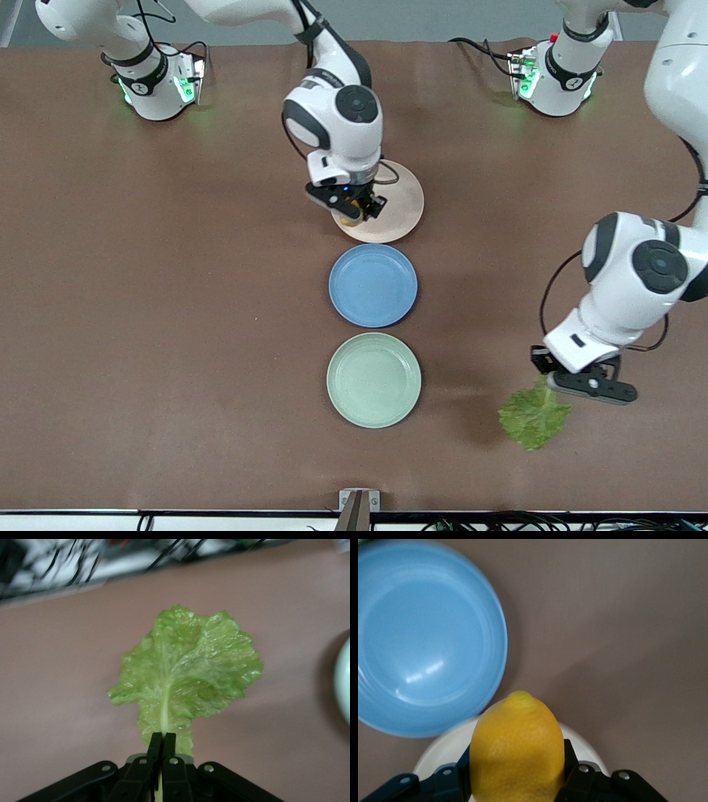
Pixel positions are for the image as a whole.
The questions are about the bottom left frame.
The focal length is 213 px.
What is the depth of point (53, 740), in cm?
30.2
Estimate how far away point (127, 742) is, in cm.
29.9
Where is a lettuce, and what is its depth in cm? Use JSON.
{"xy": [189, 676], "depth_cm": 16.7}
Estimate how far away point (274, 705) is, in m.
0.304
